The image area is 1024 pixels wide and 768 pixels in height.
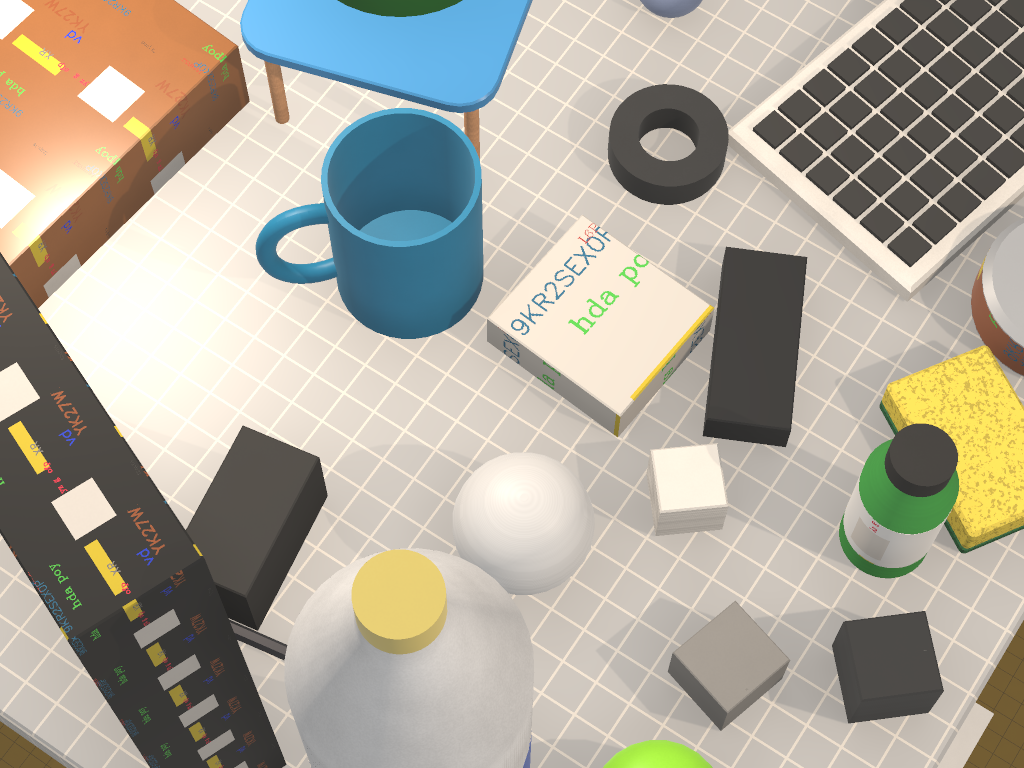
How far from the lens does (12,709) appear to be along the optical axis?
3.087 ft

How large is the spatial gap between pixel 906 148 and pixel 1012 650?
82.0 cm

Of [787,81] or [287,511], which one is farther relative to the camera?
[787,81]

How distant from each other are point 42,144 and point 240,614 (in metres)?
0.259

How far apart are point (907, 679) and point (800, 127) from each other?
1.008 ft

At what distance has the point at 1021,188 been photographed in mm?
1044

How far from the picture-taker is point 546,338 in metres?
0.992

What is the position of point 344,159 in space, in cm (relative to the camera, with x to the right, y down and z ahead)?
(-8.1, -10.8, 97.3)

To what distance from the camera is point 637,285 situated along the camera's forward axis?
1.004m

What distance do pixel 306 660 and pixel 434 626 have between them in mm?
74

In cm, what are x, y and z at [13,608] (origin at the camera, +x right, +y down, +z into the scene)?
(-23.7, 10.7, 96.2)

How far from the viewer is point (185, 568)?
26.51 inches

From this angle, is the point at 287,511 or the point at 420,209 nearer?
the point at 287,511

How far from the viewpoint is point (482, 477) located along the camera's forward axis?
929 millimetres

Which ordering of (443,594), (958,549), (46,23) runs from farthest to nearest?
(46,23) → (958,549) → (443,594)

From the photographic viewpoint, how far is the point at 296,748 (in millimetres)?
934

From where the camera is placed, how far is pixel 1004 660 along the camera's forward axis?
174.9 centimetres
